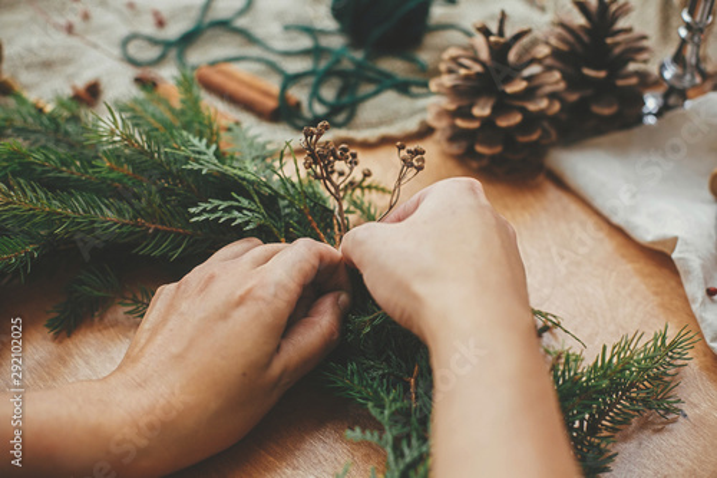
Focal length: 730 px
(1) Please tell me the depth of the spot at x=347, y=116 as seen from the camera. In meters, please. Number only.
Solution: 0.506
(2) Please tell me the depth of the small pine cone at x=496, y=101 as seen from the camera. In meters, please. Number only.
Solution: 0.432
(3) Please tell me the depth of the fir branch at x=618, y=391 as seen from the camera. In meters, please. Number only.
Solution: 0.310
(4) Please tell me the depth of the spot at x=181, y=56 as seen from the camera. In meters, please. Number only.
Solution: 0.557
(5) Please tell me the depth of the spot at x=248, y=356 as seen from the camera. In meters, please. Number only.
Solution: 0.292
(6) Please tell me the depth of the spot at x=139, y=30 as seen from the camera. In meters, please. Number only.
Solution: 0.576
